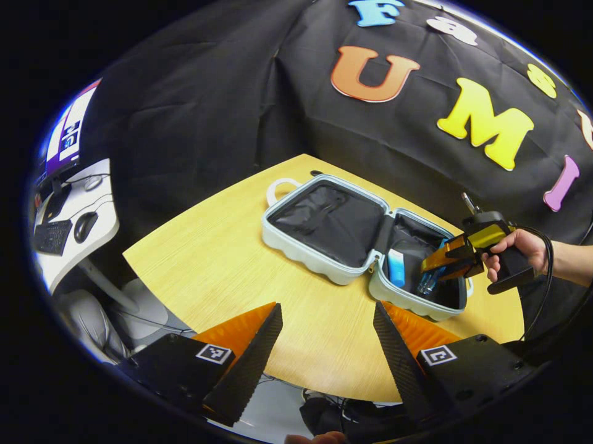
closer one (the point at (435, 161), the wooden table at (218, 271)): the wooden table at (218, 271)
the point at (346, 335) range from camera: 25.8 centimeters
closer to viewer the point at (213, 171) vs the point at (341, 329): the point at (341, 329)
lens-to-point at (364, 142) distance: 63.8 centimeters
